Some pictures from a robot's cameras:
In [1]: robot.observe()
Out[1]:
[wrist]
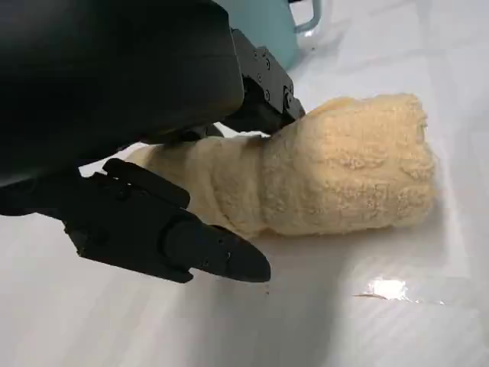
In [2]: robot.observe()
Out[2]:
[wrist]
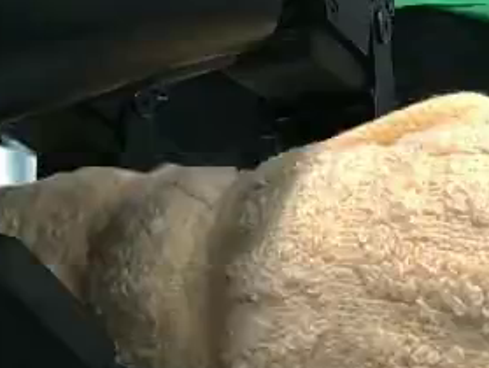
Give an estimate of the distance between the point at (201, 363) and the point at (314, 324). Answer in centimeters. 2 cm
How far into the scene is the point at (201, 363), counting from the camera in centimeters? 9 cm
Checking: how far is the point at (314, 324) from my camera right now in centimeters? 9 cm
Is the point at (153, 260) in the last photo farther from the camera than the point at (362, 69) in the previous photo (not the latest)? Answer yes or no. no
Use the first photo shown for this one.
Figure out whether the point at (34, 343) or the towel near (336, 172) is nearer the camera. the towel near (336, 172)
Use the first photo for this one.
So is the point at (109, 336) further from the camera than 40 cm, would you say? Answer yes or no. no
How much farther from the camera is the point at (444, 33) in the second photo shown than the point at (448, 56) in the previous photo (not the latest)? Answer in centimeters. 50 cm
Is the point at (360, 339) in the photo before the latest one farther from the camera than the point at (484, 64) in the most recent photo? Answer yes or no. no
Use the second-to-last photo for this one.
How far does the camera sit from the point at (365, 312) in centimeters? 13 cm
